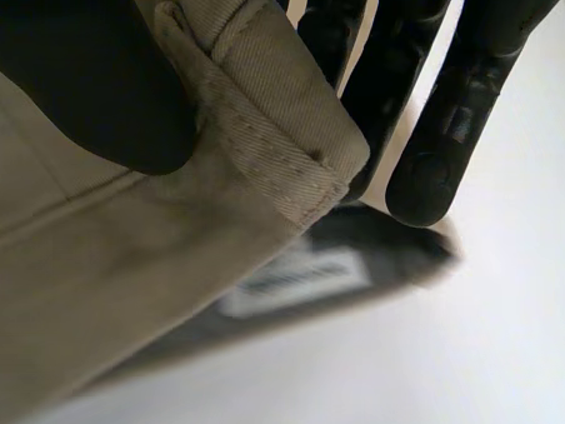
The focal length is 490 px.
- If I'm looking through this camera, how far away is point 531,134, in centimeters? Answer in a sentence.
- The range from the camera to point 531,134 is 45cm.
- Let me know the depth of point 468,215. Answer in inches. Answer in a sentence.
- Point 468,215 appears at a camera distance of 15in.
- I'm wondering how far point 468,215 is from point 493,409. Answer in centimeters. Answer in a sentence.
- In the real scene, point 493,409 and point 468,215 are separated by 14cm, point to point.
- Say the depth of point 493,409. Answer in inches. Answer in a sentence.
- Point 493,409 is at a depth of 14in.
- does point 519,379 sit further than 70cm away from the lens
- No.
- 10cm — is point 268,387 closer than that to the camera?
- No.
